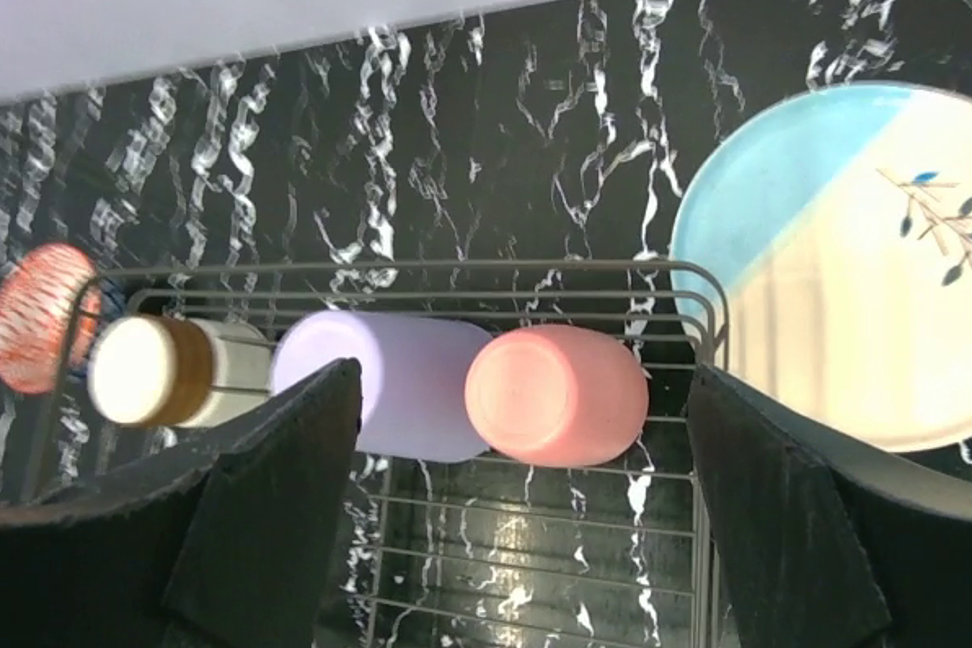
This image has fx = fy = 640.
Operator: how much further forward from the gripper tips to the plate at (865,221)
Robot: ~181mm
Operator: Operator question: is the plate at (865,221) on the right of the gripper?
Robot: Yes
